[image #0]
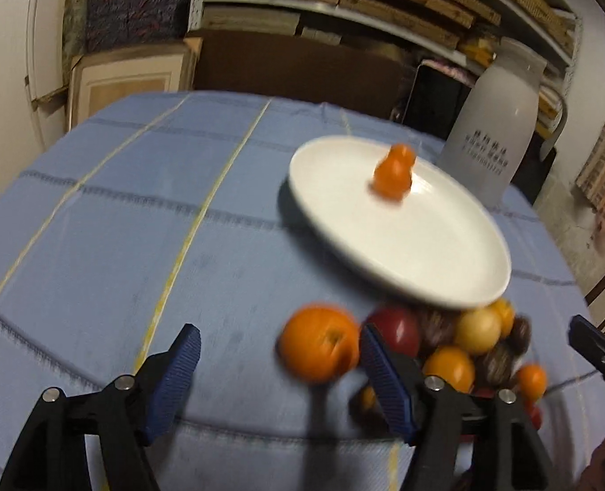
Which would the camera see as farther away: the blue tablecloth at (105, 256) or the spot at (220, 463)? The blue tablecloth at (105, 256).
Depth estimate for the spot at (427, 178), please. 13.6 inches.
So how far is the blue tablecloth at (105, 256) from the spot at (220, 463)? 6.7 inches.
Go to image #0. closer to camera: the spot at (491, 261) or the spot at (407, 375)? The spot at (407, 375).
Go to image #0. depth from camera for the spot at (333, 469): 4.4 inches.
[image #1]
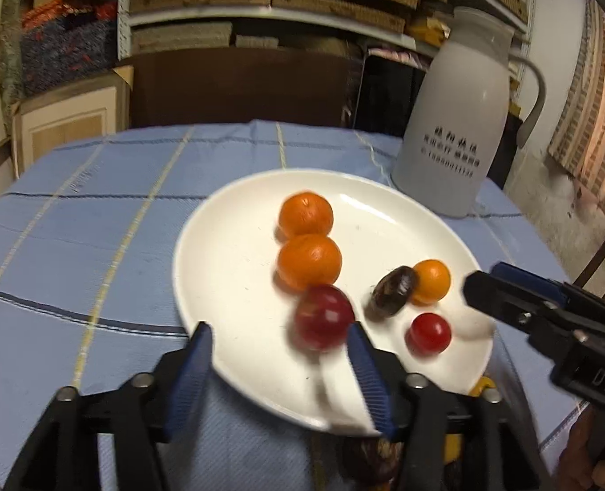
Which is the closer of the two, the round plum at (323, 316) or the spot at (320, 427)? The spot at (320, 427).
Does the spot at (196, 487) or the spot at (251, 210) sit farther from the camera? The spot at (251, 210).
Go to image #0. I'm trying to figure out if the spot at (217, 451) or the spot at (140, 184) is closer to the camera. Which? The spot at (217, 451).
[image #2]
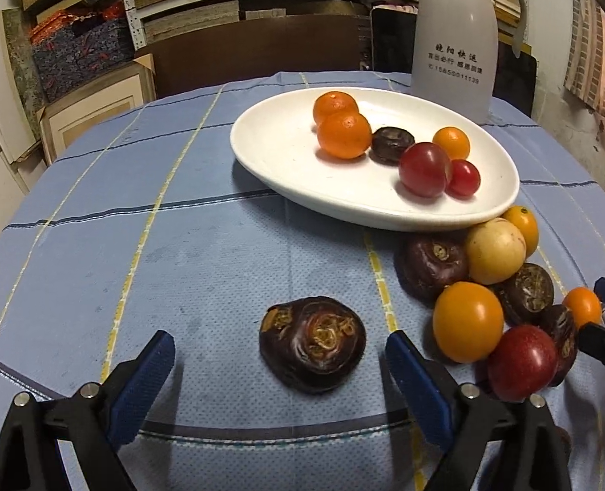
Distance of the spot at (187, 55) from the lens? 31.8 inches.
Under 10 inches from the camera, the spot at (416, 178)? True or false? True.
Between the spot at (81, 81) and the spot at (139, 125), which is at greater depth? The spot at (81, 81).
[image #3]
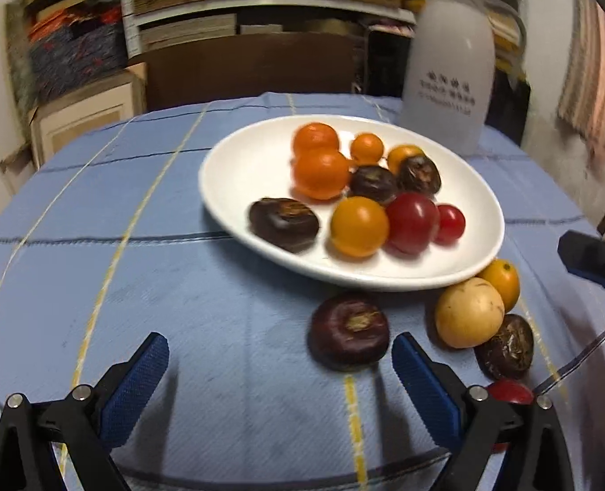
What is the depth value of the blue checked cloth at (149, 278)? 6.5 inches.
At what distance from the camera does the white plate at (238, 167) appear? 9.3 inches.
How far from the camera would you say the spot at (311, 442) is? 4.0 inches.
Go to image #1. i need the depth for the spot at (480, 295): 4.4 inches.
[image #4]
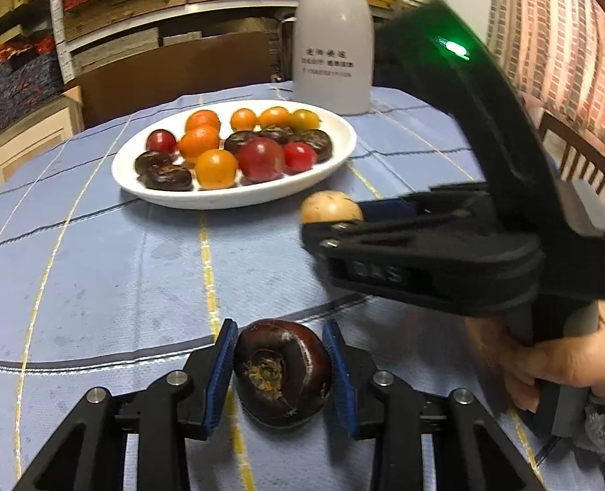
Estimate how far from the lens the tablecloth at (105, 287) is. 6.2 inches.
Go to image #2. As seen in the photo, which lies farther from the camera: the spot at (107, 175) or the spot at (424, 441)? The spot at (107, 175).
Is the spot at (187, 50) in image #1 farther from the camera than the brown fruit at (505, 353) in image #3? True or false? True.
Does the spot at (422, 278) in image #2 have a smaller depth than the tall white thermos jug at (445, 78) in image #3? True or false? True.
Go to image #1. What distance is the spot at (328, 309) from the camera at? 5.8 inches.
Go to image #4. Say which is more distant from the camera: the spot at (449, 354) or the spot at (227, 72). The spot at (227, 72).
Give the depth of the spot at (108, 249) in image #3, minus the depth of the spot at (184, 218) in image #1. -2.9 inches.
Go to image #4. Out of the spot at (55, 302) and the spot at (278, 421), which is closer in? The spot at (278, 421).
